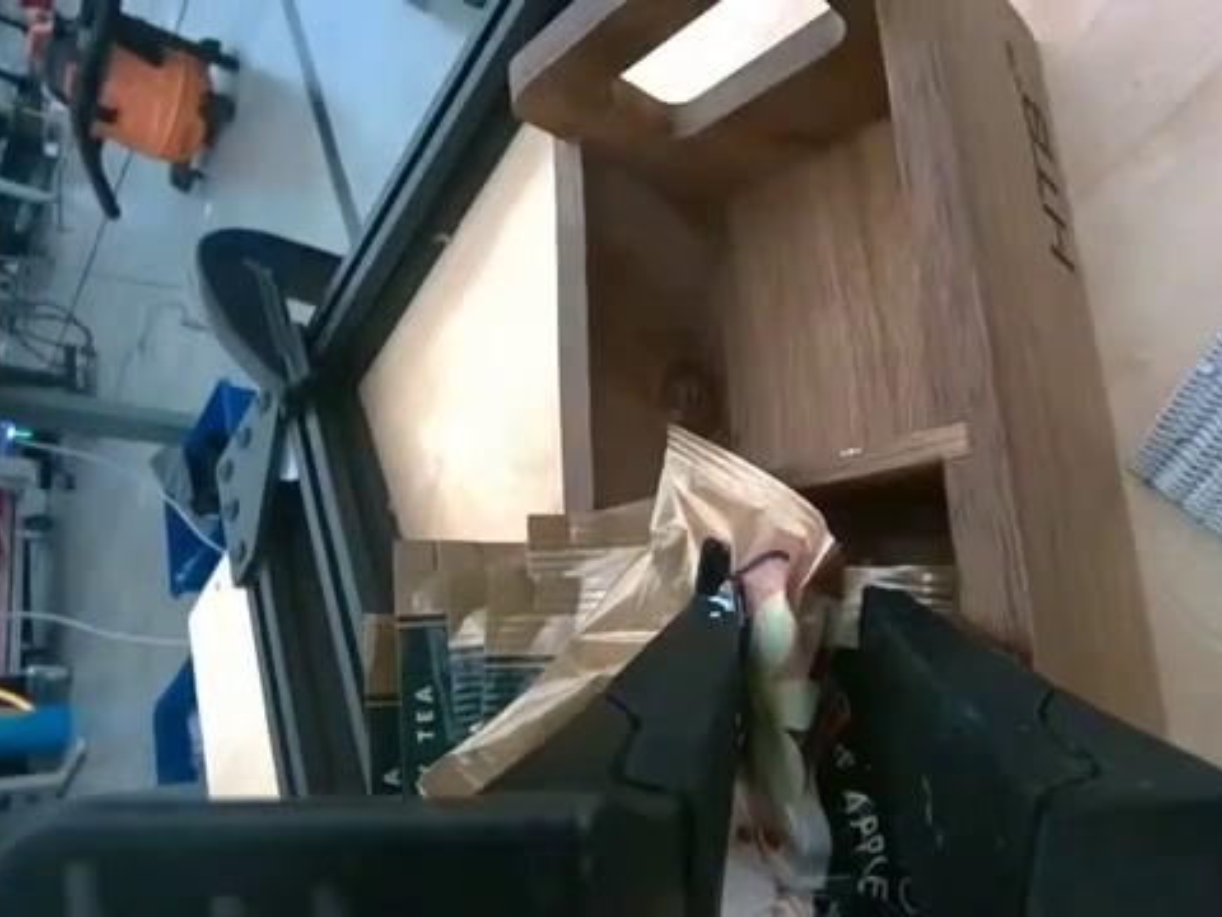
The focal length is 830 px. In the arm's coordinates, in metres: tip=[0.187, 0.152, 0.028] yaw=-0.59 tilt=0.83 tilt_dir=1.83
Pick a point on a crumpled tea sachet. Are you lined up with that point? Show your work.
Crumpled tea sachet: pixel (754, 541)
Going straight down, the gripper lands at: (917, 608)
Offset right in the image ≈ 0.002 m
Offset up in the image ≈ 0.008 m
Image right, in the arm's axes = (cos(yaw), sin(yaw)) = (cos(-0.59), sin(-0.59)) = (0.831, -0.556)
Image up, in the arm's axes = (-sin(yaw), cos(yaw)) = (0.556, 0.831)
Move = offset right × image right + offset up × image up = 0.002 × (0.831, -0.556) + 0.008 × (0.556, 0.831) = (0.006, 0.006) m
Target = tip + move = (0.187, 0.152) + (0.006, 0.006) = (0.193, 0.158) m
Length of the move = √(0.006² + 0.006²) = 0.008 m
Lined up (within 0.02 m)? 0.008 < 0.02, so yes
